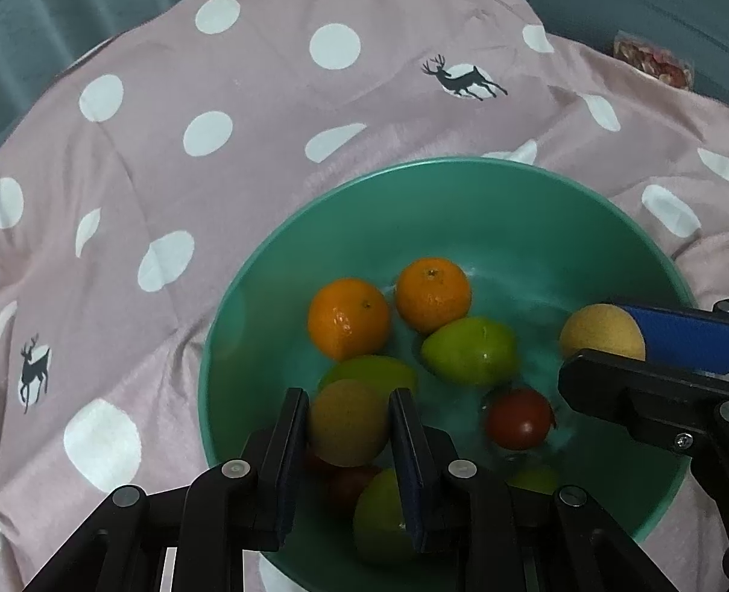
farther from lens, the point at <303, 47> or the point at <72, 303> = The point at <303, 47>
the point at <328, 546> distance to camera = 5 inches
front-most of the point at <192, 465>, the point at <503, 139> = The point at <192, 465>
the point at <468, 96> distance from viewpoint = 15 inches
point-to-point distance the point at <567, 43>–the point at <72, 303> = 29 inches
